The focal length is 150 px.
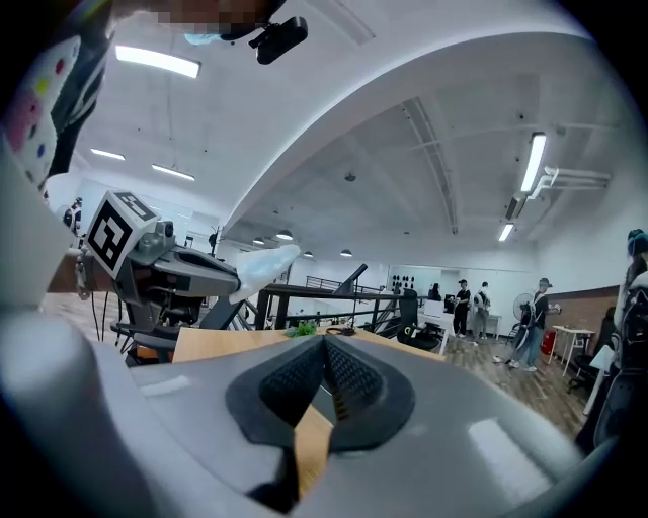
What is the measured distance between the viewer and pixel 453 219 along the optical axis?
3.82 m

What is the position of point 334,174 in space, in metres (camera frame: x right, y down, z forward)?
(0.287, -2.019, 3.349)

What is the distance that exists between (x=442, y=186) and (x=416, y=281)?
3709 mm

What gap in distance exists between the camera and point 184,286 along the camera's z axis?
134 millimetres

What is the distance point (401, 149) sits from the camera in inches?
88.94

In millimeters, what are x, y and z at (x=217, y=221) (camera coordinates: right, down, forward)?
(-3742, -1385, 4765)

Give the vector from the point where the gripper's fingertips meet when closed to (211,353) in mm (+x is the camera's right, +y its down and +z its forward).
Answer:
(-436, 320, 369)

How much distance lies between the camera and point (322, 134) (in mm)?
1000

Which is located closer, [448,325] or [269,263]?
[269,263]

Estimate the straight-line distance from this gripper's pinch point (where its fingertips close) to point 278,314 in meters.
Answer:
1.11

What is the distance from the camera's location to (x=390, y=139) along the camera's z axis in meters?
2.11

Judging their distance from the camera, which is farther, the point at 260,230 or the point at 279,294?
the point at 260,230

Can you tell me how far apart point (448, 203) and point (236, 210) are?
5.22 meters

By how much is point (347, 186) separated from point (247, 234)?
14.782ft

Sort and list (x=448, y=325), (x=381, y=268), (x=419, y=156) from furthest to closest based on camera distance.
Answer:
(x=381, y=268) → (x=419, y=156) → (x=448, y=325)

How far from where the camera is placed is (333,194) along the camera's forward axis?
418.8 cm

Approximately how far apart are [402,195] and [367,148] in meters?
1.77

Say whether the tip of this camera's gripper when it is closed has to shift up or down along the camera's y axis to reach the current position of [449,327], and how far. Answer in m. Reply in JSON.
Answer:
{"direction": "down", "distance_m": 1.056}

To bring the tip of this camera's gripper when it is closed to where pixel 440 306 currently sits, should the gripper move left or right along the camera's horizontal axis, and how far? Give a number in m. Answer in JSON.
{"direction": "right", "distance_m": 2.121}

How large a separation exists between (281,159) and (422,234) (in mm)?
5820

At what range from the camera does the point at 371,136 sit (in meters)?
2.16

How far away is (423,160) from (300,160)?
2.56 metres

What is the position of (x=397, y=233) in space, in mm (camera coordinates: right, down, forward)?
(2983, -1065, 5718)

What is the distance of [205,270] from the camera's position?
15.7 centimetres

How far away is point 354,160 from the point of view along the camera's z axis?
2816mm

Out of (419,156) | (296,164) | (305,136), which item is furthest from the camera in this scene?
(419,156)

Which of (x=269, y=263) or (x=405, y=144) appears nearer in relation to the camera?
(x=269, y=263)
